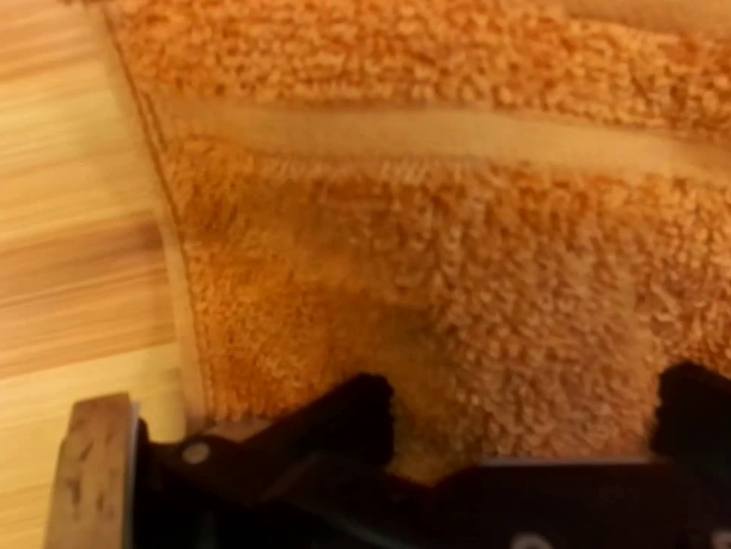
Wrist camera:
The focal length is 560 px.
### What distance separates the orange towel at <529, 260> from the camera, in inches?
4.3

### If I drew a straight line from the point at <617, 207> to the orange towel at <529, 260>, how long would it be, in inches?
0.8

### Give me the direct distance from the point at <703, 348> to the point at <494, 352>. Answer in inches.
1.7

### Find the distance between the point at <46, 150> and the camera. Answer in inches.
4.6

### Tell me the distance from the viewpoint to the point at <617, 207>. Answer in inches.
4.2

